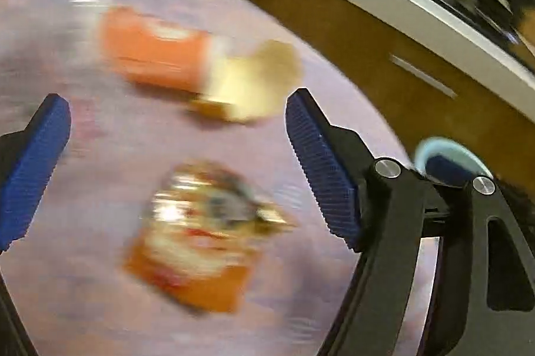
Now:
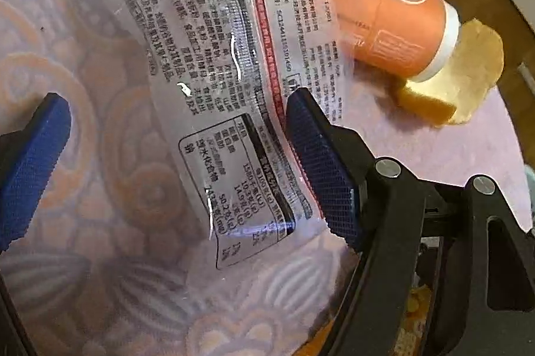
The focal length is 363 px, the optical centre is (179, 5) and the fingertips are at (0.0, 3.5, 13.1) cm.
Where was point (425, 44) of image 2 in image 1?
[191, 63]
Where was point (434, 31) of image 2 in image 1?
[193, 53]
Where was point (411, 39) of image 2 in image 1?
[180, 62]
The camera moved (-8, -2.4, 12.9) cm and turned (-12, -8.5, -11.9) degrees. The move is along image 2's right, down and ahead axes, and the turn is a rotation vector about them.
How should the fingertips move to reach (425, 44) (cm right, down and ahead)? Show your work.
Same point in image 1: (191, 63)
Lens distortion: too large to triangulate
Depth by eye ≈ 15.9 cm
Right of the camera ≈ 13.0 cm
Down from the camera ≈ 2.1 cm
From the fingertips = (right, down, depth) − fingertips = (13.0, 2.1, 15.9) − (0.0, 3.5, 13.1) = (13.0, -1.4, 2.8) cm
Between the fingers? no
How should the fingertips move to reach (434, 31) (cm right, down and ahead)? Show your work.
Same point in image 1: (193, 53)
Lens distortion: too large to triangulate
Depth by eye ≈ 15.8 cm
Right of the camera ≈ 13.6 cm
Down from the camera ≈ 1.4 cm
From the fingertips = (right, down, depth) − fingertips = (13.6, 1.4, 15.8) − (0.0, 3.5, 13.1) = (13.6, -2.1, 2.7) cm
Between the fingers? no
